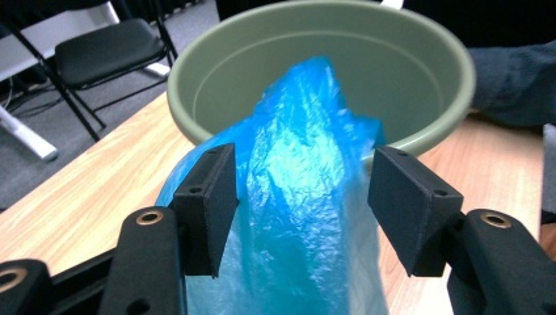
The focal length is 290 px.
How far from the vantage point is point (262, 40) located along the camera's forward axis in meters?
0.29

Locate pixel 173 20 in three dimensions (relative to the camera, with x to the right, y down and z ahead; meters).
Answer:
(-0.834, -1.101, 2.265)

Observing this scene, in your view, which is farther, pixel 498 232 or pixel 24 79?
pixel 24 79

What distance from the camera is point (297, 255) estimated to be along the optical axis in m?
0.10

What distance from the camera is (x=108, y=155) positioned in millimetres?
449

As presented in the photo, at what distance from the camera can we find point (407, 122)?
0.850 feet

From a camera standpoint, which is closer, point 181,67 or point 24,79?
point 181,67

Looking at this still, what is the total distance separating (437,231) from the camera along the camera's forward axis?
0.07 m

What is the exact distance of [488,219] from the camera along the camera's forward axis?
0.07 m

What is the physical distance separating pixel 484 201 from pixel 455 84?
22.1 centimetres

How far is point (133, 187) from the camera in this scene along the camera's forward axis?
1.316 feet

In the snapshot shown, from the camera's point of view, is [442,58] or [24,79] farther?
[24,79]

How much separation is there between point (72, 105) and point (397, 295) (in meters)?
1.18

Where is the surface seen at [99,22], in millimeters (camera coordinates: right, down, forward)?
(-1047, -789, 1651)

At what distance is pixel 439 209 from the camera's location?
0.238 ft

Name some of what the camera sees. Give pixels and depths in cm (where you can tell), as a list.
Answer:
- bag (302, 131)
- bin (382, 74): 28.1 cm

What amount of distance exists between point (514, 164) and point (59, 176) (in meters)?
0.64

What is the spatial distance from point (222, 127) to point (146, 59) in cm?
94.4
